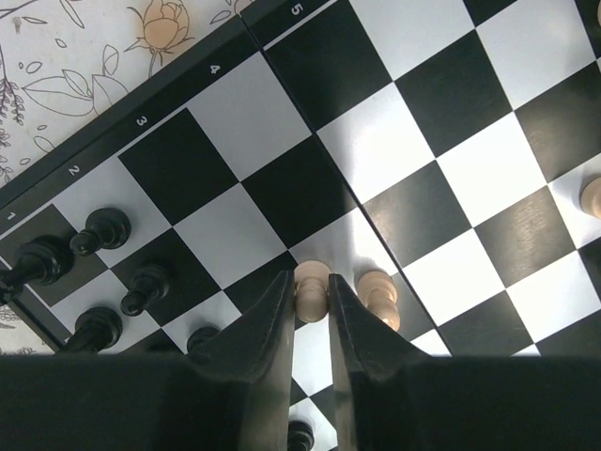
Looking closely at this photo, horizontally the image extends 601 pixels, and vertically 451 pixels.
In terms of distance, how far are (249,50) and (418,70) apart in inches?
2.27

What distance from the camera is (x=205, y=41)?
13.6cm

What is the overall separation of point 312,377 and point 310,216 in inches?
2.88

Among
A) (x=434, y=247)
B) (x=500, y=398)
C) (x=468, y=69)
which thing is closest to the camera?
(x=500, y=398)

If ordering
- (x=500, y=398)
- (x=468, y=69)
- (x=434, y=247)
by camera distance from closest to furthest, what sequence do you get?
(x=500, y=398) → (x=468, y=69) → (x=434, y=247)

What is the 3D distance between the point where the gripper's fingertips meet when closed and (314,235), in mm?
18

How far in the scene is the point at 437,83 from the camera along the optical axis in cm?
13.7

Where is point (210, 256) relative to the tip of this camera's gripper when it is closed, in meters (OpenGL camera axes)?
(-0.040, 0.008, -0.010)

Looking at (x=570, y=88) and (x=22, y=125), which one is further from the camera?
(x=22, y=125)

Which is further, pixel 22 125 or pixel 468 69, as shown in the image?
pixel 22 125

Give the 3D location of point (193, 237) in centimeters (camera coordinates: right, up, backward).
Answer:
(-4.0, -0.5, -15.6)

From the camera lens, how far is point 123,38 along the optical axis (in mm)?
150

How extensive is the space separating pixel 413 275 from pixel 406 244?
0.54 inches

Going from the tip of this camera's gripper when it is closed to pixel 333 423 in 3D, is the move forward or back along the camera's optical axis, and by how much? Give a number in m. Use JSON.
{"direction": "forward", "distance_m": 0.034}

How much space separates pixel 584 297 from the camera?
0.530ft

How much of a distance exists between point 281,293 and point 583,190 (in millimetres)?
122

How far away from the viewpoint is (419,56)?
0.135 m

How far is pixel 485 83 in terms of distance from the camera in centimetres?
13.7

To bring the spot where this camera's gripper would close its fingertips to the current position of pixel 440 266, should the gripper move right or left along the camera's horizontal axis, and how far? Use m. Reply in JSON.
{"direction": "right", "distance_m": 0.051}

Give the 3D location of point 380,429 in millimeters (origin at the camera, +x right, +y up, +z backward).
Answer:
(11, -28, -54)

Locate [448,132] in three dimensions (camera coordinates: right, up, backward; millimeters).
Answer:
(53, 33, -142)

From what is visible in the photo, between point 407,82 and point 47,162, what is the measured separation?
0.130m

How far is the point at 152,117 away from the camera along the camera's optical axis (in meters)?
0.143

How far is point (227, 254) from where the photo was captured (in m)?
0.158

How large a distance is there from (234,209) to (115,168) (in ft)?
0.147

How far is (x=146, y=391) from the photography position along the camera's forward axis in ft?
0.111

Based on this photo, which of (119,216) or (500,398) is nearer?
(500,398)
